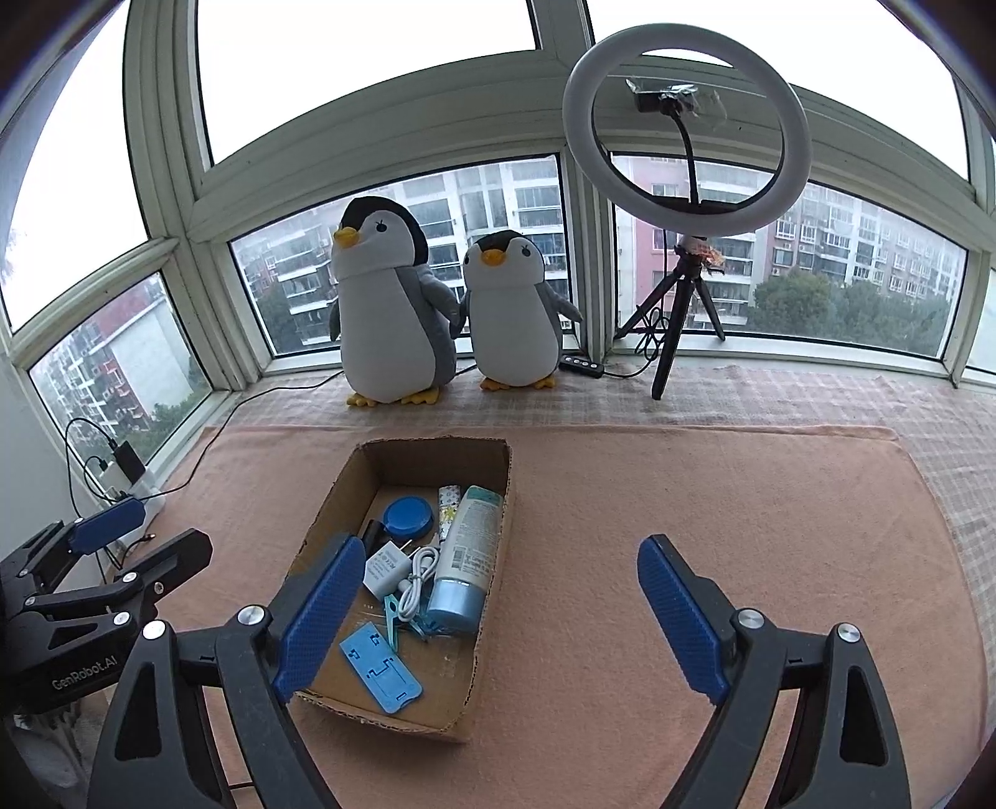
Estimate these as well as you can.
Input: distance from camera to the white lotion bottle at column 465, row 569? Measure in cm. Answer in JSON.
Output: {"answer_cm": 27.9}
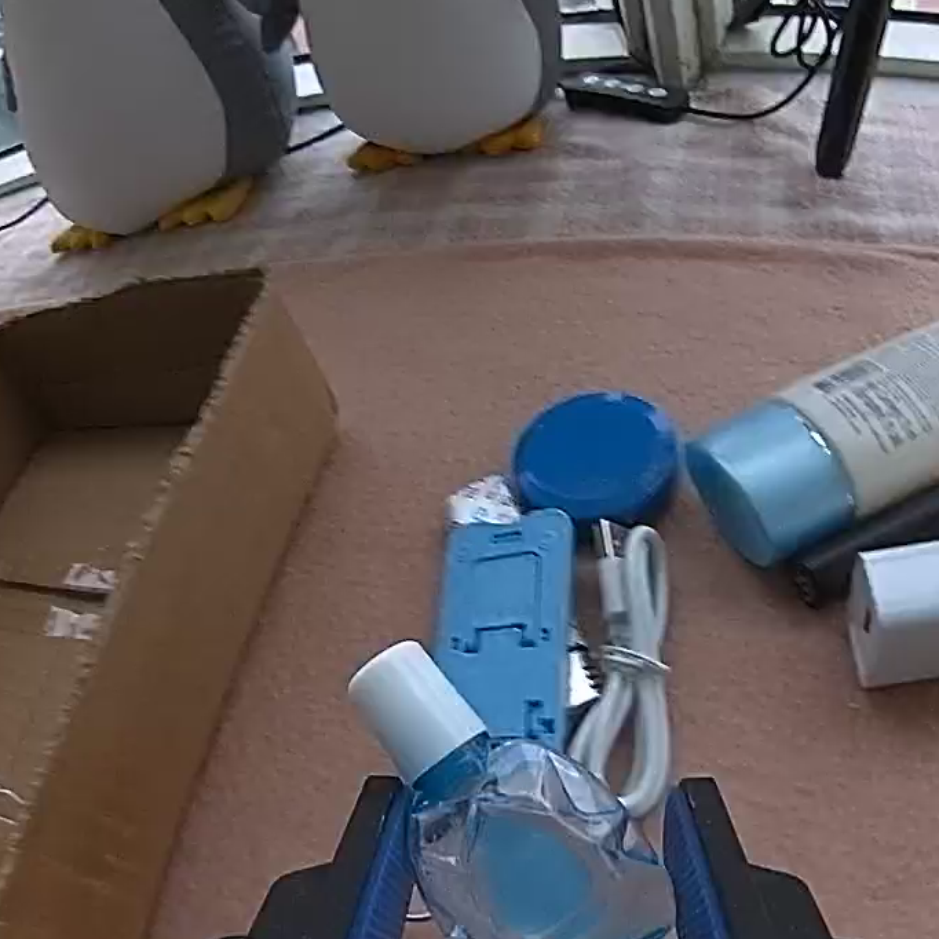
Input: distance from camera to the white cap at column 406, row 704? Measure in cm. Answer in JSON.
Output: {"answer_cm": 11.9}
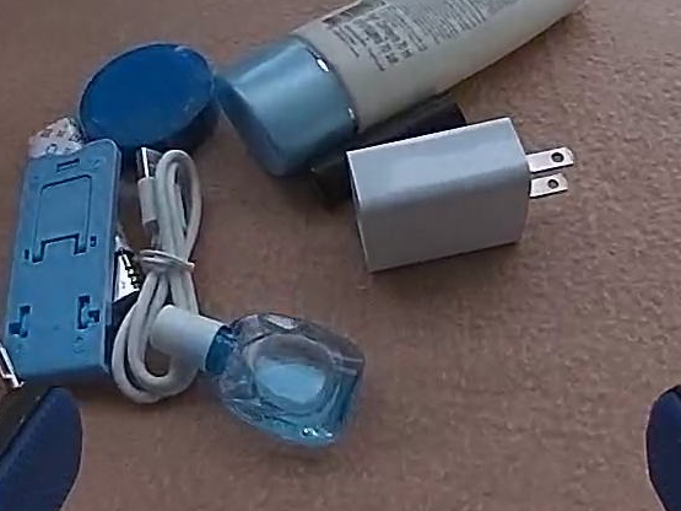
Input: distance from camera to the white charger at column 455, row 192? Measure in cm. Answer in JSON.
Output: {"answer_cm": 19.6}
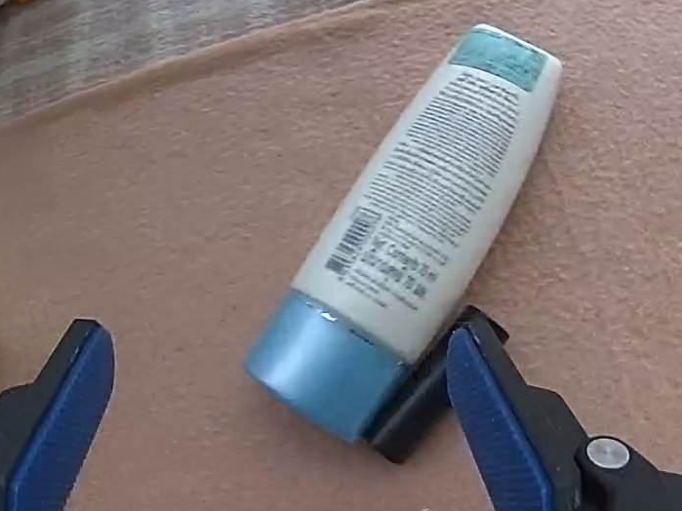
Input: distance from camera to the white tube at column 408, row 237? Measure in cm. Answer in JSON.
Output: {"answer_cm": 16.8}
